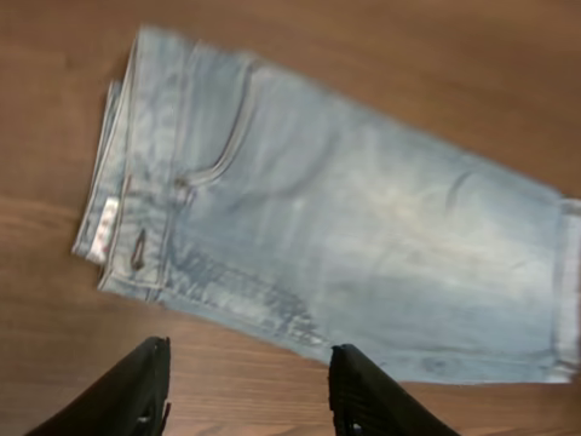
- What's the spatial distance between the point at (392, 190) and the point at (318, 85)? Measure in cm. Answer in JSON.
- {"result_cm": 12.9}
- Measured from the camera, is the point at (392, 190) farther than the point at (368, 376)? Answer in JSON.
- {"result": true}
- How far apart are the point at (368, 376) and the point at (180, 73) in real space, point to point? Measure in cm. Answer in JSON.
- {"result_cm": 32.7}
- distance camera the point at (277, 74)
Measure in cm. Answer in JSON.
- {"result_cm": 37.8}
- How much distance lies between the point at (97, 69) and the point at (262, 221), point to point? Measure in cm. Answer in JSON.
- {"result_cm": 19.0}
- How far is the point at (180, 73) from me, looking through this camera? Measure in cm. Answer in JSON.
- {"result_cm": 33.9}
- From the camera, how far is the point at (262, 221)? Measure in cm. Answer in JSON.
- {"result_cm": 35.7}
